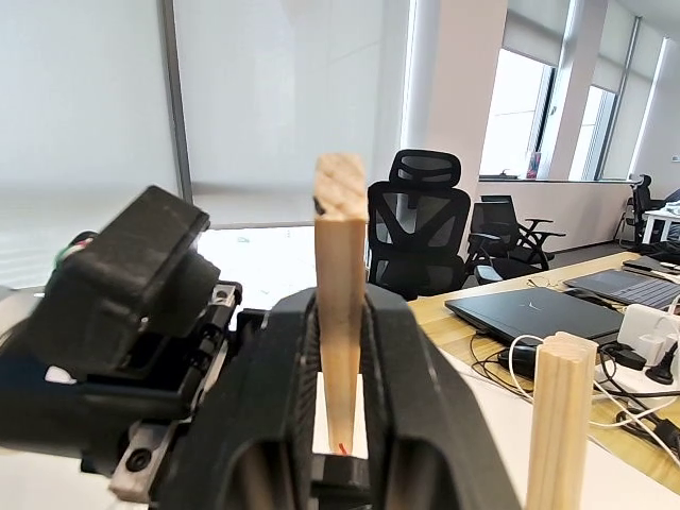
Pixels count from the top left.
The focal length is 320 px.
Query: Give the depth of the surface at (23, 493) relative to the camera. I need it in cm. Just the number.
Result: 31
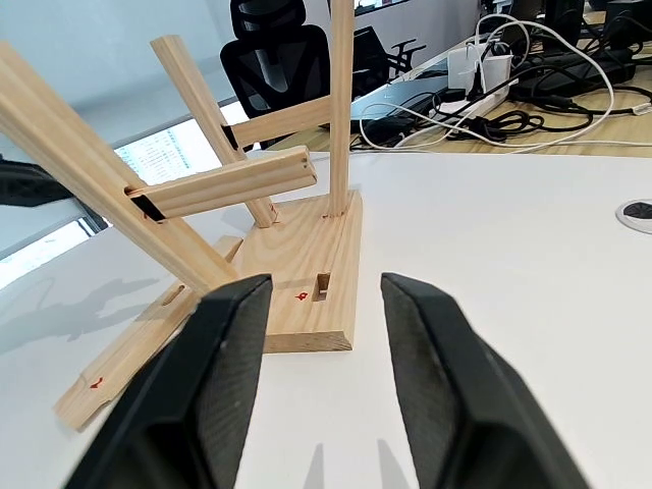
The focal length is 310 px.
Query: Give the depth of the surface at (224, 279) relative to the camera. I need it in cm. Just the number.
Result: 27
